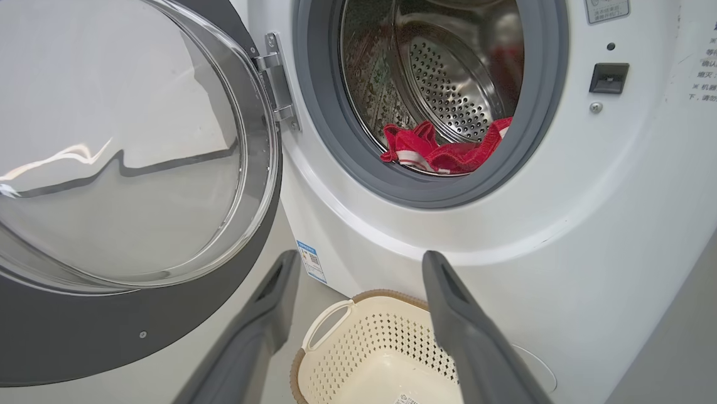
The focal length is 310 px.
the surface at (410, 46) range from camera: 0.759 m.
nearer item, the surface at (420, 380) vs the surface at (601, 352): The surface at (601, 352).
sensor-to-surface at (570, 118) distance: 0.278 m.
